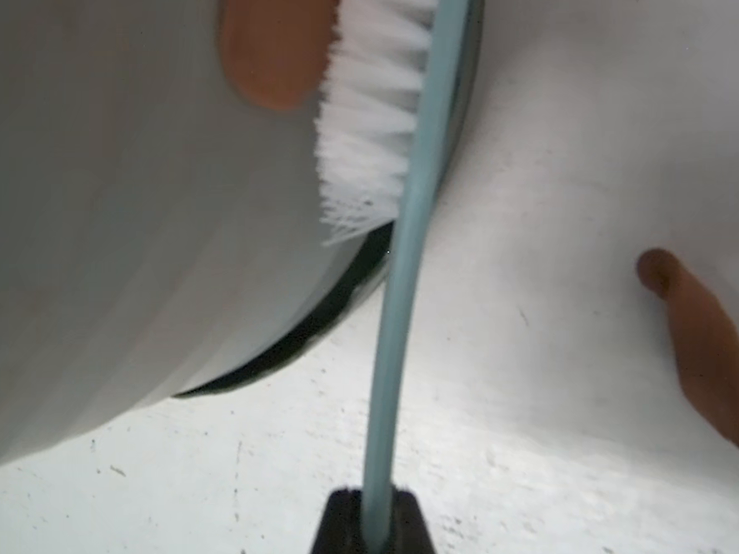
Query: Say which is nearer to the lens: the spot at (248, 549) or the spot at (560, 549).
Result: The spot at (560, 549) is closest.
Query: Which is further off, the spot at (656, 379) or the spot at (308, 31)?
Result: That's the spot at (656, 379).
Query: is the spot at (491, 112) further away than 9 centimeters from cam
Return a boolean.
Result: True
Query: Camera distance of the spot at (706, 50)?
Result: 11.9 centimeters or so.
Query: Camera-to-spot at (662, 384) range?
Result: That's 13.3 centimeters.
